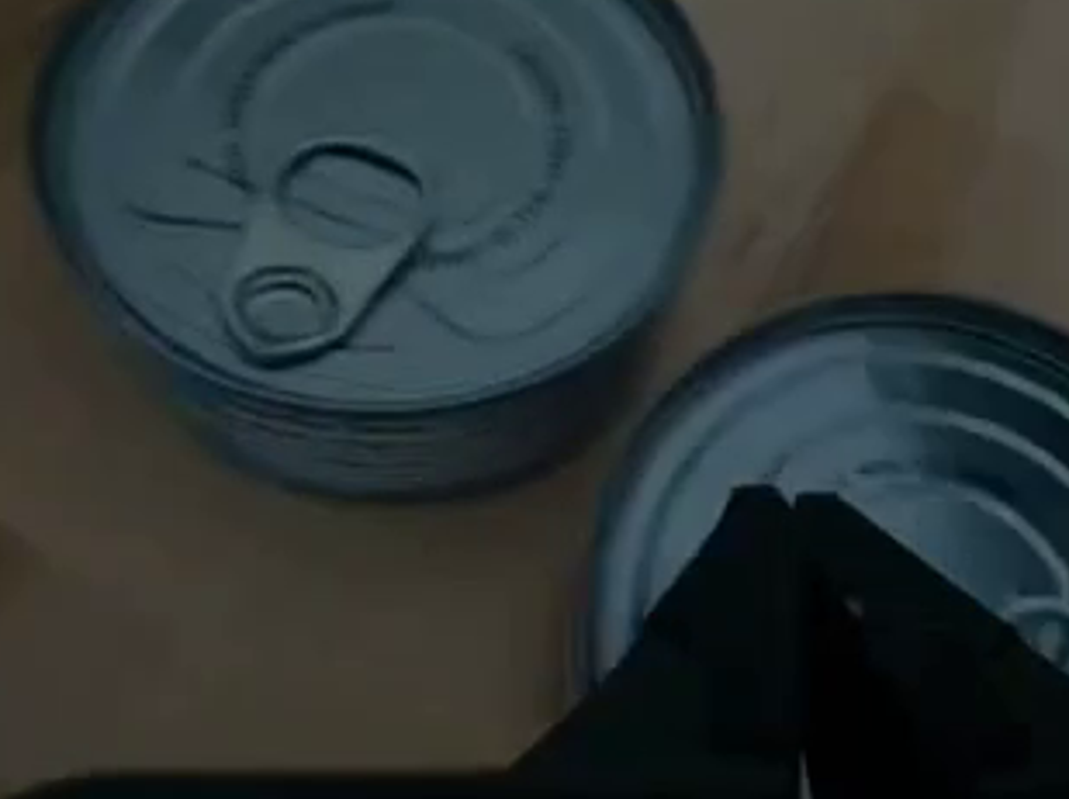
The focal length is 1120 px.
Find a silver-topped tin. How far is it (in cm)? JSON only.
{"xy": [378, 126], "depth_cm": 14.5}
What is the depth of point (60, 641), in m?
0.14
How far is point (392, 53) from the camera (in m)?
0.15
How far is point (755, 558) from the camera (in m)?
0.09
